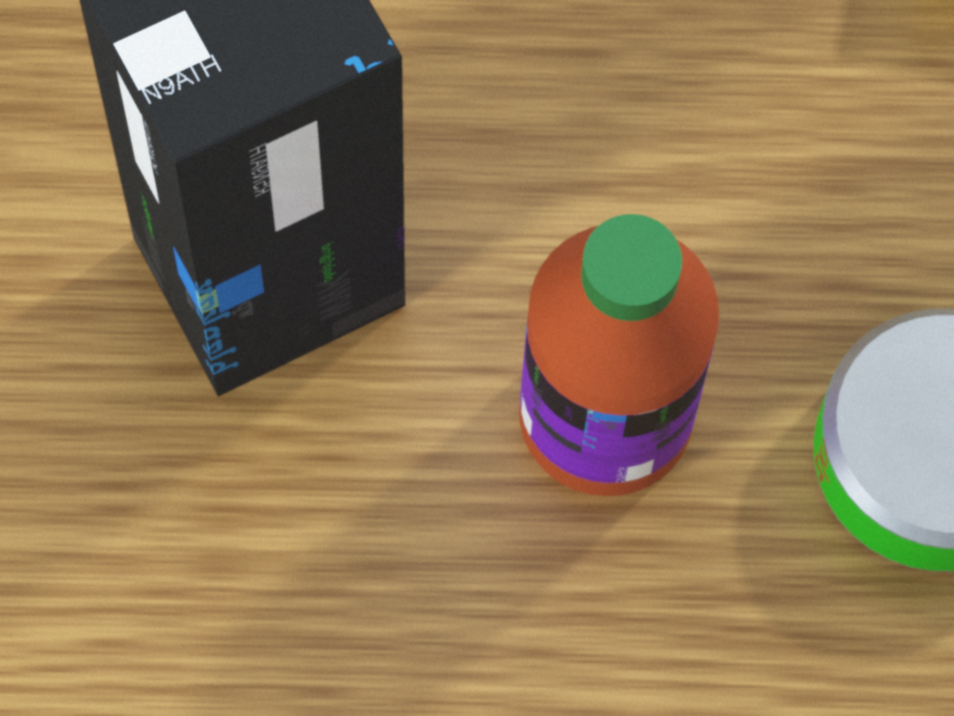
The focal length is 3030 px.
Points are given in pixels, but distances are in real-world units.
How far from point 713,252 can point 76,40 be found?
24.2 cm

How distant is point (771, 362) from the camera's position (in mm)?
1054

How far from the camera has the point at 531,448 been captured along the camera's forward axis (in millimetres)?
1035

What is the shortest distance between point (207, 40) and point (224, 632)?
0.232 meters

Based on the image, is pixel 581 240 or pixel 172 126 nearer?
pixel 172 126

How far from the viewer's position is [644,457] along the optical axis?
3.287 ft

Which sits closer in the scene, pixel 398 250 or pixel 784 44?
pixel 398 250

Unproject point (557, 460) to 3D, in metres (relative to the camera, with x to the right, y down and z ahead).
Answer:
(0.027, 0.034, 1.018)

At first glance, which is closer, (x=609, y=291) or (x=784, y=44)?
(x=609, y=291)

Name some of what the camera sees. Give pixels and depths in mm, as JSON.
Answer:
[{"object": "box", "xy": [257, 168], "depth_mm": 894}]

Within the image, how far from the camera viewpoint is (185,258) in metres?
0.946

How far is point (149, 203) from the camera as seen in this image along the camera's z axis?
0.970 metres

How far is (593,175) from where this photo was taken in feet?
3.537

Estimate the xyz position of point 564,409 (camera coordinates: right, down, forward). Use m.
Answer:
(0.028, 0.016, 0.971)

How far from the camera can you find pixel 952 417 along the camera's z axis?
1011mm

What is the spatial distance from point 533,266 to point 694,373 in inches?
5.13

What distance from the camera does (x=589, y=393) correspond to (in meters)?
0.946

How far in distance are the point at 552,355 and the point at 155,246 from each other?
5.89 inches
